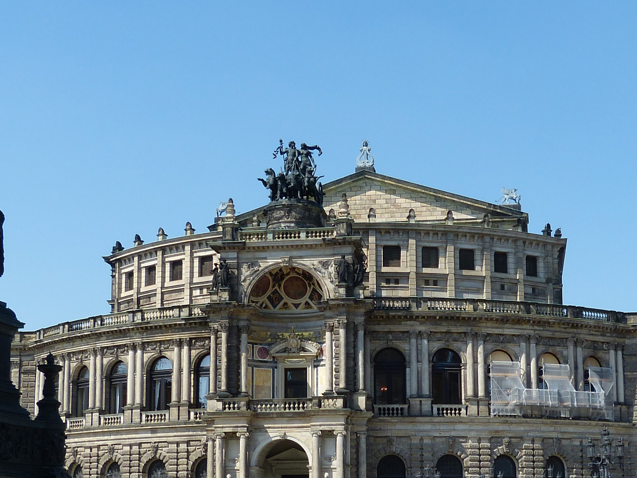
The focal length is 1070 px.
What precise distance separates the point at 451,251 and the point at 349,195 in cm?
925

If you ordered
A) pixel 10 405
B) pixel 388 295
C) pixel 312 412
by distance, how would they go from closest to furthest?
1. pixel 10 405
2. pixel 312 412
3. pixel 388 295

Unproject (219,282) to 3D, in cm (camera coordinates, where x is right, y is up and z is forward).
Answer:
(-570, -257, 6251)

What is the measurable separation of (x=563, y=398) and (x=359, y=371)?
1323 centimetres

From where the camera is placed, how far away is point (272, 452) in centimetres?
6276

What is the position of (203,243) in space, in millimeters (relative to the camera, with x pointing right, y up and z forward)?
(-8139, -387, 77133)

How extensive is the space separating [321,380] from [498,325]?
38.1 ft

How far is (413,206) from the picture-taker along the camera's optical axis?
255 feet

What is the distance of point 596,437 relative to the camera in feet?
212

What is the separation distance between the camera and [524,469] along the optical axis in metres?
62.3

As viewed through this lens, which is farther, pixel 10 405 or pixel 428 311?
pixel 428 311

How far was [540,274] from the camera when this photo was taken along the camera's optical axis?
7653 centimetres

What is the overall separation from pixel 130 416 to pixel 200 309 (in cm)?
802

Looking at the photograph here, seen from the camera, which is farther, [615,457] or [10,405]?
[615,457]

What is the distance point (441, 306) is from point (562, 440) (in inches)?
435

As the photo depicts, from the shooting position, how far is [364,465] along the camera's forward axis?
59604mm

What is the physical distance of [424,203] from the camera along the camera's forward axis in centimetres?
7793

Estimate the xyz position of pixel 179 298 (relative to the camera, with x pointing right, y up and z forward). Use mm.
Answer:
(-9996, -4378, 77877)

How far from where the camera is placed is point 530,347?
214ft

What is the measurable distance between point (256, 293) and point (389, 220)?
15357 millimetres

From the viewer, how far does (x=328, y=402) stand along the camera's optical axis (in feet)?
195

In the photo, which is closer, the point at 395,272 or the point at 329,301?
the point at 329,301

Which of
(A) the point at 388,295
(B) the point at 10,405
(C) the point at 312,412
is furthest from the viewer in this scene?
(A) the point at 388,295
